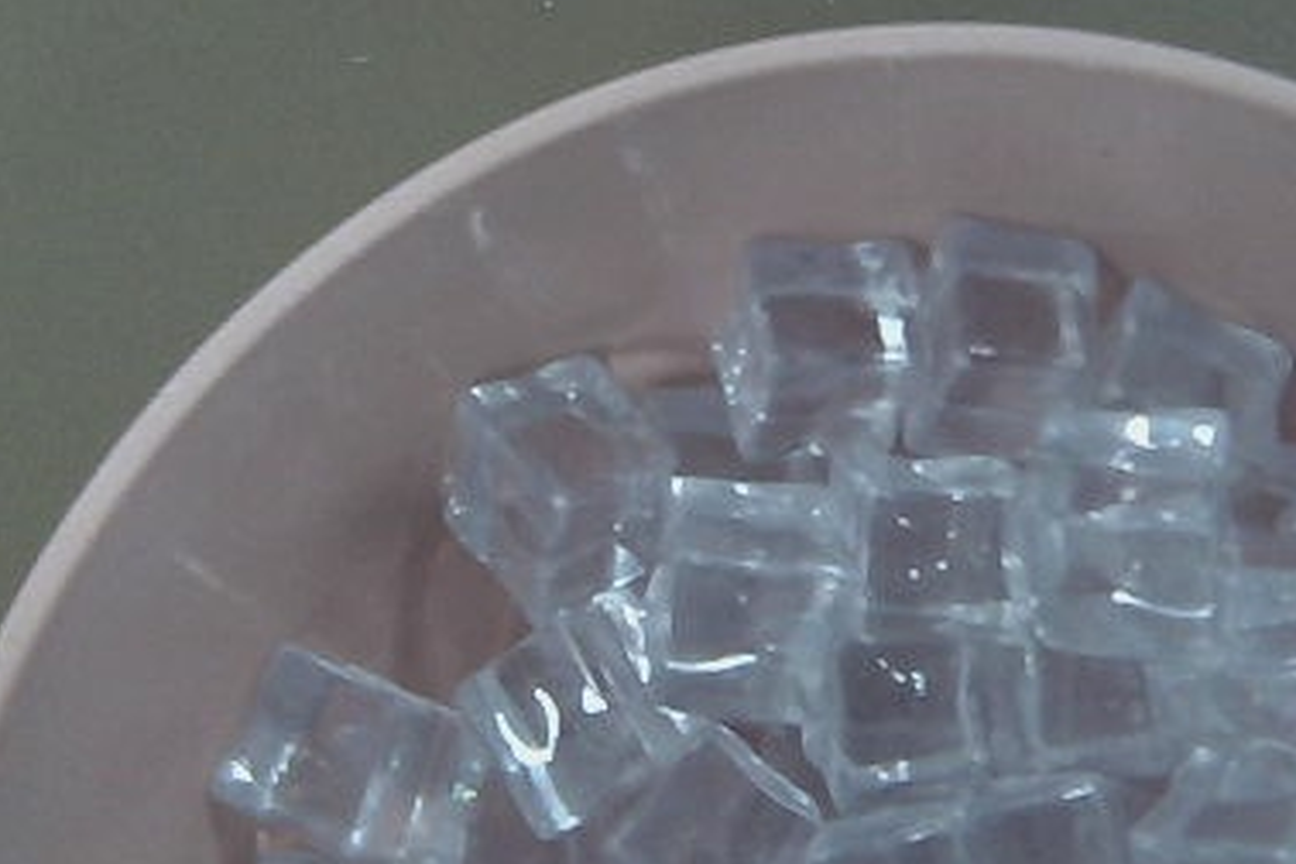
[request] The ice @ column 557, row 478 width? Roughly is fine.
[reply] Roughly 0.03 metres.
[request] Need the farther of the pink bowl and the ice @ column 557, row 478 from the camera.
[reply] It would be the ice.
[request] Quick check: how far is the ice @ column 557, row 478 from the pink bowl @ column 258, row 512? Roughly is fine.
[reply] The distance is about 0.04 metres.
